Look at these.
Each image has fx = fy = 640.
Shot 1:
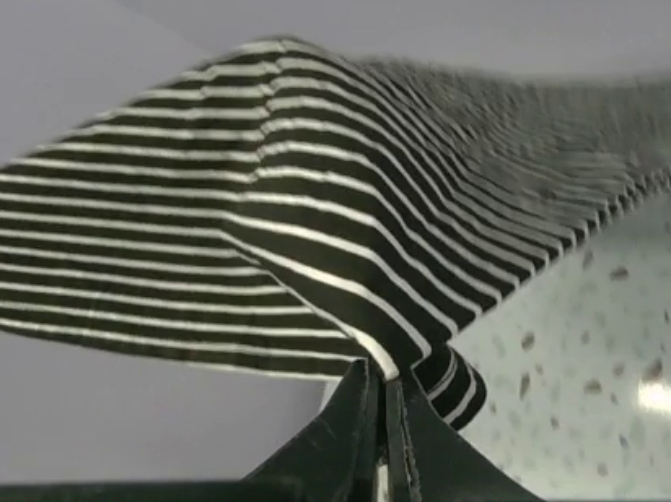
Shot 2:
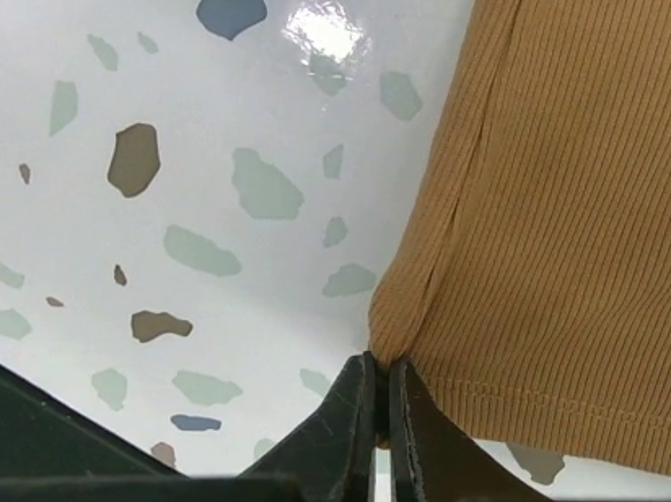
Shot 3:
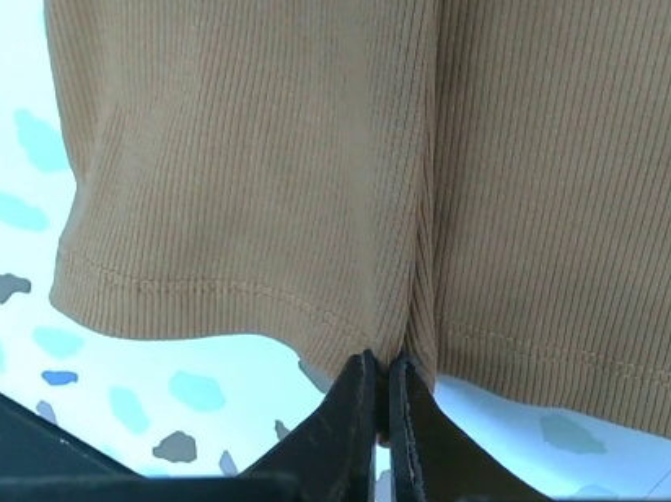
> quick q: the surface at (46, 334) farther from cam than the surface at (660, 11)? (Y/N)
Y
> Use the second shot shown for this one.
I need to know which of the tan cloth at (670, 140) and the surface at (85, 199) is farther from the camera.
the surface at (85, 199)
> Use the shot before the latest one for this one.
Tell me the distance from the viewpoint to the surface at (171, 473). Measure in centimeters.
20.5 cm
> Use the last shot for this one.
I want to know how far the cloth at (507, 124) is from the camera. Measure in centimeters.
12.9 cm
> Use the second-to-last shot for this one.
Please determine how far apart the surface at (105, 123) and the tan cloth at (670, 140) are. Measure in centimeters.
12.6 cm
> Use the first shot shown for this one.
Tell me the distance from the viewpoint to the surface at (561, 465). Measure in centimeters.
56.2 cm
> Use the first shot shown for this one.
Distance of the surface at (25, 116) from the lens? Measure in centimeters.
74.4 cm
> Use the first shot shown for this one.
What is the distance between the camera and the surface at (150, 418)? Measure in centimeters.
81.1 cm
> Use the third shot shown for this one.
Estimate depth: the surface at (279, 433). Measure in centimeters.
18.9 cm
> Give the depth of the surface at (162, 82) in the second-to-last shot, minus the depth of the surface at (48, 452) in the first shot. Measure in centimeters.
-60.0 cm
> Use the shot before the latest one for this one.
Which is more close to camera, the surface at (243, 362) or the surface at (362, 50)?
the surface at (362, 50)
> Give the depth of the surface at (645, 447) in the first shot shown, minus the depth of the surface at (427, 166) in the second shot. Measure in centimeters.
36.2 cm
